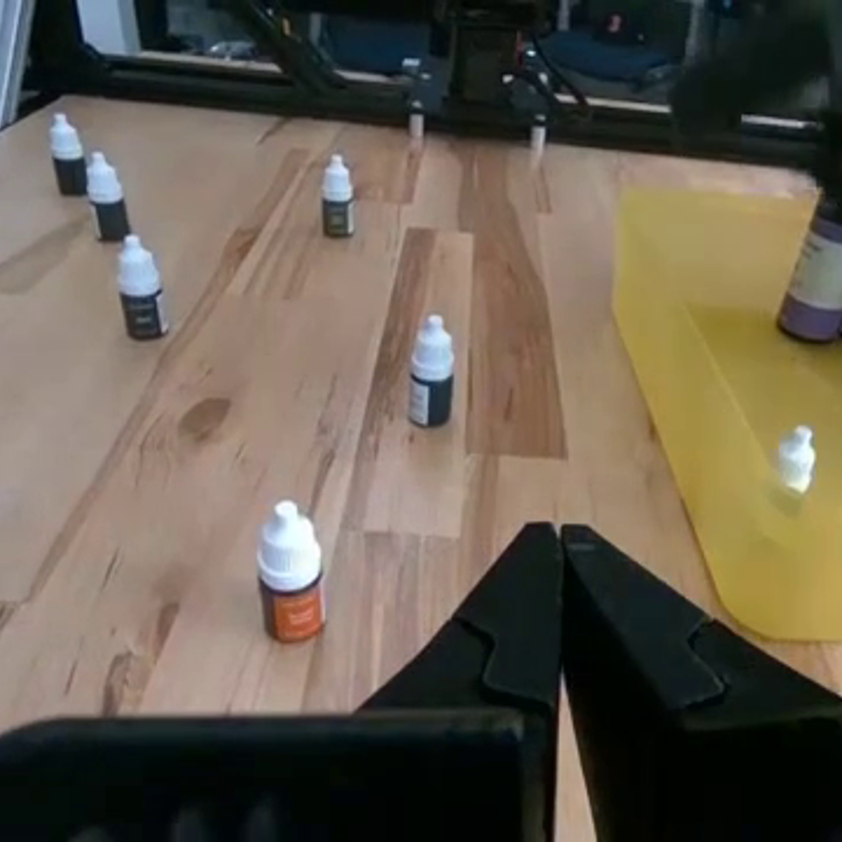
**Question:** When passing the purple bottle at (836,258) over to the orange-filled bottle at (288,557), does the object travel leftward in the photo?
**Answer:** yes

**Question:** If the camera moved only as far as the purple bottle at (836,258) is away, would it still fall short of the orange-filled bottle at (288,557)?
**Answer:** no

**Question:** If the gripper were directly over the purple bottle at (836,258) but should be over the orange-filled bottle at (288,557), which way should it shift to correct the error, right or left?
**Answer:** left

